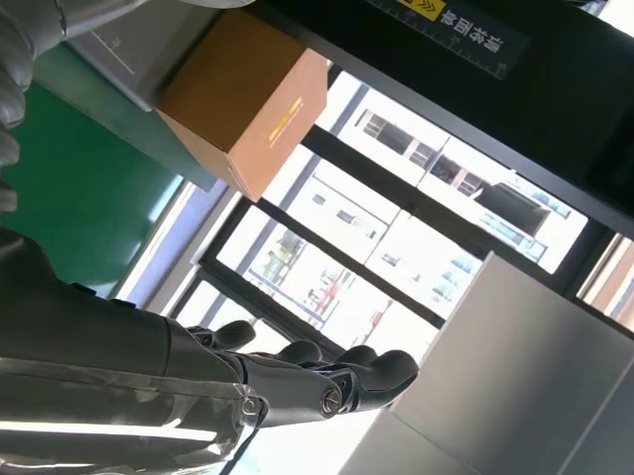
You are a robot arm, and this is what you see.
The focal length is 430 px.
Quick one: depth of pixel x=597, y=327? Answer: 2.65 metres
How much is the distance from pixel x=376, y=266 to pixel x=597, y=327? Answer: 1.39 metres
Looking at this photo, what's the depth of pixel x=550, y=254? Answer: 2.81 metres
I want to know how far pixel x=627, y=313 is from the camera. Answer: 2.63 metres
